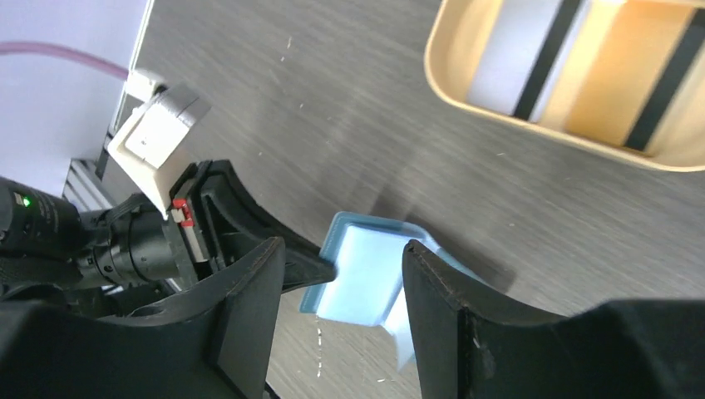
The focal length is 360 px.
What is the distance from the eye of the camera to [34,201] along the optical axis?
0.199 m

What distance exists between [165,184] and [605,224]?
0.952 ft

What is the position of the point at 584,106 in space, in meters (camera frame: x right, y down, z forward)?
(0.158, -0.065, 0.239)

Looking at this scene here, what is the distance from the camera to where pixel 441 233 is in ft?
0.980

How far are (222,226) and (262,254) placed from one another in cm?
13.8

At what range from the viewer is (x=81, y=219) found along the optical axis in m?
0.238

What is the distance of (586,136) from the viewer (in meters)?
0.239

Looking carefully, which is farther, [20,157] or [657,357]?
[20,157]

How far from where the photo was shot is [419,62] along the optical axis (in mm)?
299

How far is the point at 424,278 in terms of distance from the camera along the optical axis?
0.346 ft

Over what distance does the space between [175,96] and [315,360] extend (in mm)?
288

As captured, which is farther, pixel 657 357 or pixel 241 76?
pixel 241 76

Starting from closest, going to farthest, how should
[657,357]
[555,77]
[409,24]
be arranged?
1. [657,357]
2. [555,77]
3. [409,24]

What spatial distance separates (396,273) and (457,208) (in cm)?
7.3

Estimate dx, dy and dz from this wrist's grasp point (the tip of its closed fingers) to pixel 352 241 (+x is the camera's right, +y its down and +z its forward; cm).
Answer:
(0.6, 1.1, 12.7)

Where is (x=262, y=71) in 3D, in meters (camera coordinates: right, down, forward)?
(-0.092, -0.142, 0.385)

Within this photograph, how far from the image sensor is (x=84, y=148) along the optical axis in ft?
2.011

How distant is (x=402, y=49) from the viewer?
306 millimetres

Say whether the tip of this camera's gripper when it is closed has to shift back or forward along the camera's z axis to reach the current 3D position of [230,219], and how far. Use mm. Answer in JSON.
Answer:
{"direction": "forward", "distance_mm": 91}

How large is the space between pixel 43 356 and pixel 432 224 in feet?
0.934

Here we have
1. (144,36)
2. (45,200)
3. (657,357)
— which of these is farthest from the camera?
(144,36)

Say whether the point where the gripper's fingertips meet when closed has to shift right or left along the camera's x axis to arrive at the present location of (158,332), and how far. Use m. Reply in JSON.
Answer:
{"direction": "left", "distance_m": 0.025}

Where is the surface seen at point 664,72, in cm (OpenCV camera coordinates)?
(19.5, -8.1, 21.9)

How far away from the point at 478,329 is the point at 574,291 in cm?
23.7

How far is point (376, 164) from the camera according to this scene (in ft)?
1.066

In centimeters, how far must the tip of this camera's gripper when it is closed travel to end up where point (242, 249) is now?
13.2

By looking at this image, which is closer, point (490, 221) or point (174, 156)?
point (174, 156)
